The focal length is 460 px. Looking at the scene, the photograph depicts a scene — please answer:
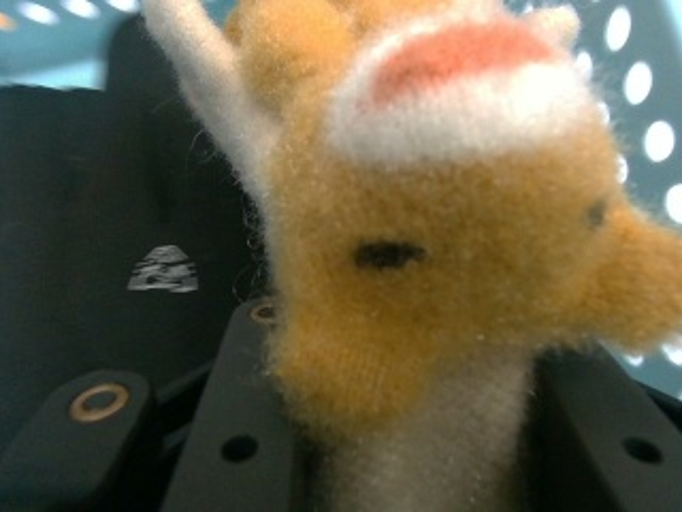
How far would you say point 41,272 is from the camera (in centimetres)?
13.5

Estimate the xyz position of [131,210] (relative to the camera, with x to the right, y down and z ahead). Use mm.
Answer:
(-60, -13, 134)

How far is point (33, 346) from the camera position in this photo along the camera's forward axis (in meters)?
0.135

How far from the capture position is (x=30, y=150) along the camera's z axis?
14.1cm

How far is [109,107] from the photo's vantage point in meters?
0.143

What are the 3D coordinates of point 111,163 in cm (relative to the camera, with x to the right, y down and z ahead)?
(-6.7, -2.7, 13.7)

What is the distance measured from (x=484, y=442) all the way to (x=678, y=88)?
0.088 meters

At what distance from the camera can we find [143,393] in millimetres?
64

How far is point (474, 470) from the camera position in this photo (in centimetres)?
6.7

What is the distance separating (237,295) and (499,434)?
8.6 cm

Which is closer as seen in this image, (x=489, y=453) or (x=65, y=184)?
(x=489, y=453)

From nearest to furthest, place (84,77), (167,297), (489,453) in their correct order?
(489,453), (167,297), (84,77)

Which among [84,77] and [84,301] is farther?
[84,77]

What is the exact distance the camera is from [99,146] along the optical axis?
0.455 feet

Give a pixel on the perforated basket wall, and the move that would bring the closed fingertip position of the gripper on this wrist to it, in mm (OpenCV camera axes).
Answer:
(666,161), offset (62, -24, -8)

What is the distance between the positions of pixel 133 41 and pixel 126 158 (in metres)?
0.047

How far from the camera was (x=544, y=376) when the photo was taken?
6.9 centimetres

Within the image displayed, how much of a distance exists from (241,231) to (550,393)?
0.320ft
